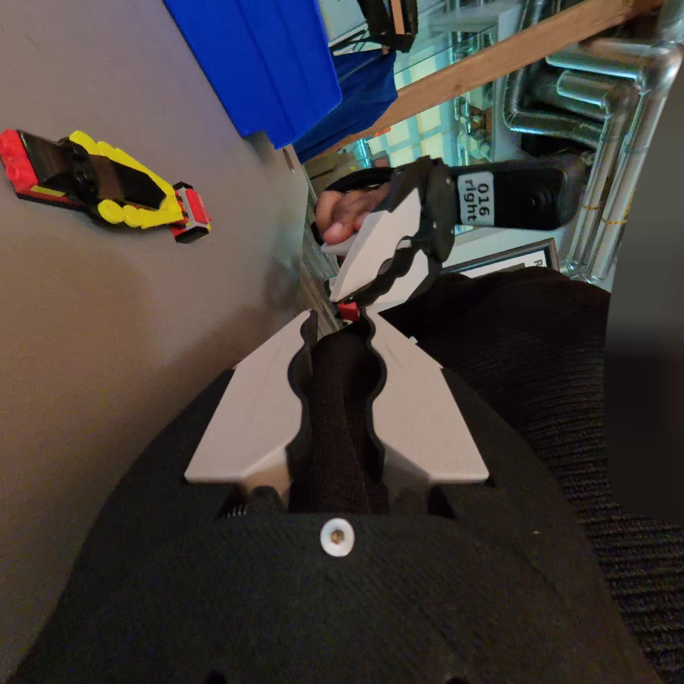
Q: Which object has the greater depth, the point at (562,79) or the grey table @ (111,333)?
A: The point at (562,79), it's more distant.
